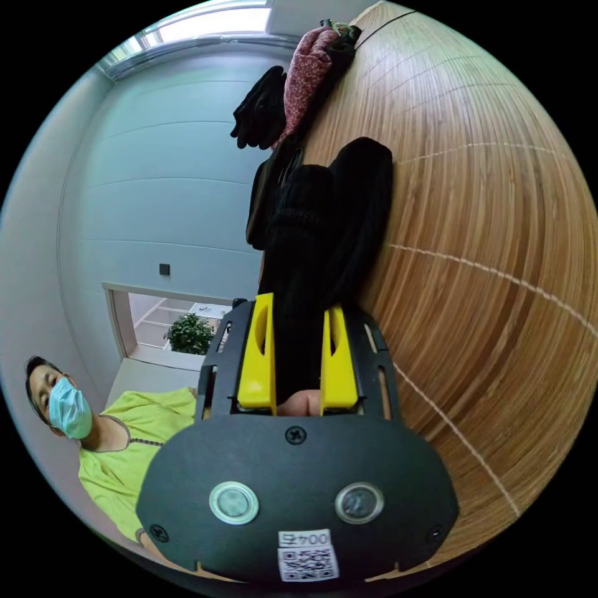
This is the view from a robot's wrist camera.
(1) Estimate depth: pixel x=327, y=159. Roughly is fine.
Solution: 31 cm.
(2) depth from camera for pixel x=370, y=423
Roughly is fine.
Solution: 5 cm.
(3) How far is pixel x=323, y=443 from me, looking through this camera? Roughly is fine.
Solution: 4 cm.
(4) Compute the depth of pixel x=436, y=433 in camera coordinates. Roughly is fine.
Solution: 6 cm.
